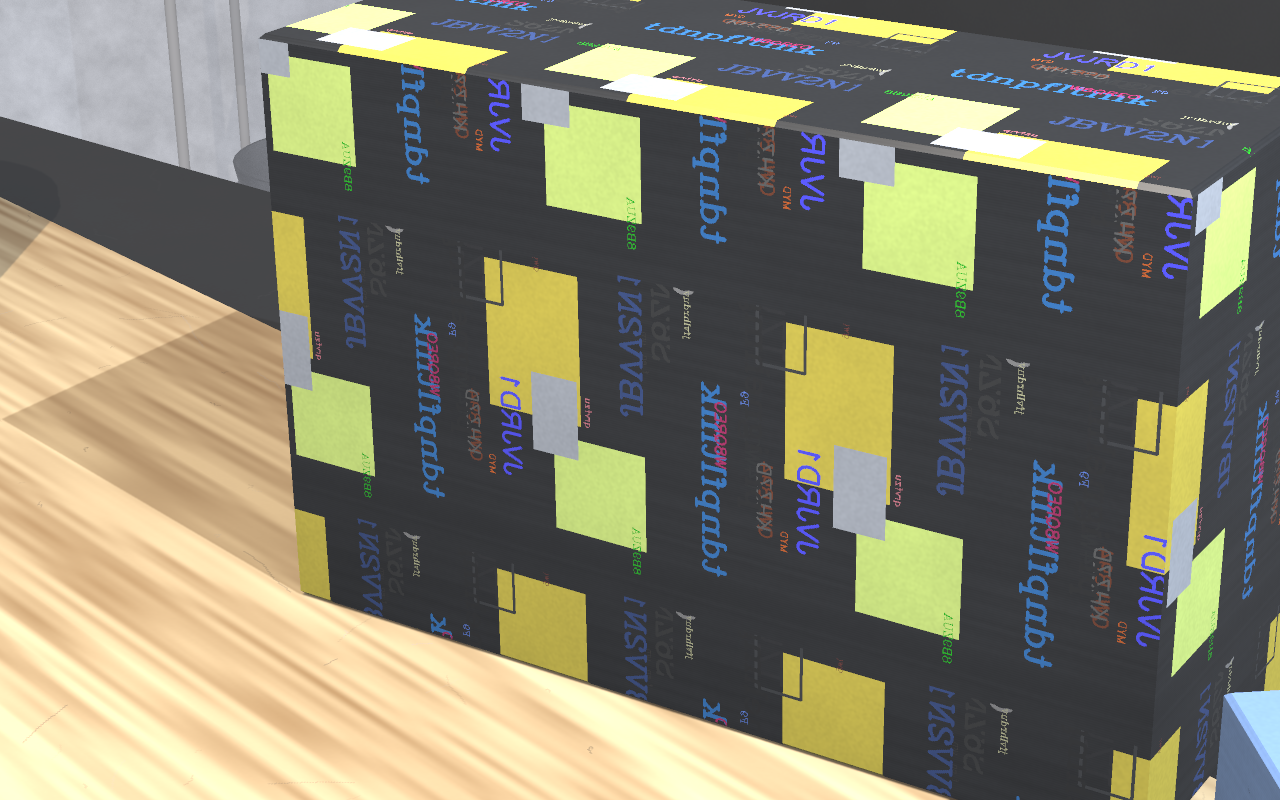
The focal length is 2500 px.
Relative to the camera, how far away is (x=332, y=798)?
0.39 metres

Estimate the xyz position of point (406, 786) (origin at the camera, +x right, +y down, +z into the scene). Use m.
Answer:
(-0.037, 0.061, 0.393)

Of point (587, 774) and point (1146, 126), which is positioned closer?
point (1146, 126)

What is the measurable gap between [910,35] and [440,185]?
0.08m

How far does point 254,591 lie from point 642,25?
12.7cm

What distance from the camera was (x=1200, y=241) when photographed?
336 millimetres

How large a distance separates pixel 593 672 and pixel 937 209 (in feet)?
0.36

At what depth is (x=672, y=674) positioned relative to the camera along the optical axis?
410 mm

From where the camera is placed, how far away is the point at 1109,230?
1.111 ft

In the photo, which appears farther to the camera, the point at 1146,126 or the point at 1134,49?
the point at 1134,49

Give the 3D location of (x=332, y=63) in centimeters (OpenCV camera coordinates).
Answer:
(-5.0, -5.5, 40.6)

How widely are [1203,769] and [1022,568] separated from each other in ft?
0.17

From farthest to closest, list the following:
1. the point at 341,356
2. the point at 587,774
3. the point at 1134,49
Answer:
1. the point at 1134,49
2. the point at 341,356
3. the point at 587,774

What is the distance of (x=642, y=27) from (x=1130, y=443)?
11.6 centimetres

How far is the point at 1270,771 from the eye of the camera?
313mm

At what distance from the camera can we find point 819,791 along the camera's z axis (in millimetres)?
390

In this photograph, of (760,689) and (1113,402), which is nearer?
(1113,402)

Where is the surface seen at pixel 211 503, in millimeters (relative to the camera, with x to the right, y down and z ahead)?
(-84, 20, 490)

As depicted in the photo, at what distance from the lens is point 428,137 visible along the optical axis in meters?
0.40

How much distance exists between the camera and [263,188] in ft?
7.80

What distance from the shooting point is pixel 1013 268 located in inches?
13.74

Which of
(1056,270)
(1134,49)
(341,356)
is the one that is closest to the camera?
(1056,270)

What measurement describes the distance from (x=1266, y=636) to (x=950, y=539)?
65mm
